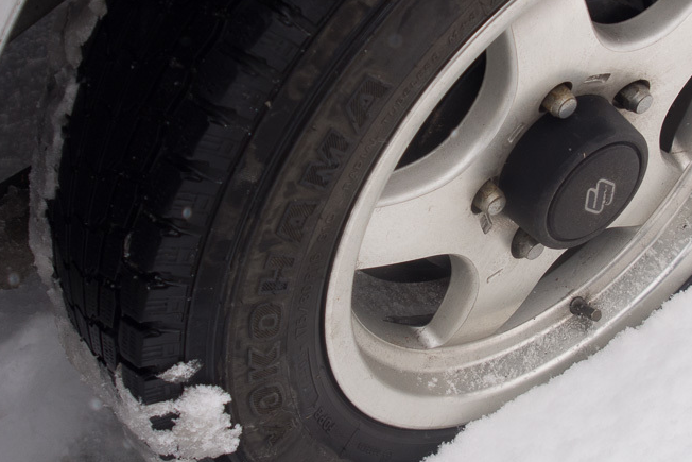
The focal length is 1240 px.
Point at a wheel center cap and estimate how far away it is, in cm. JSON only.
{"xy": [574, 174], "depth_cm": 79.9}
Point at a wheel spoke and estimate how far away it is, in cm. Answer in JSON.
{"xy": [674, 30], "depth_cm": 84.2}
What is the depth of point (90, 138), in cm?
70.0
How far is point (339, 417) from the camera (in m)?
0.804
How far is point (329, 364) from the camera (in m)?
0.780
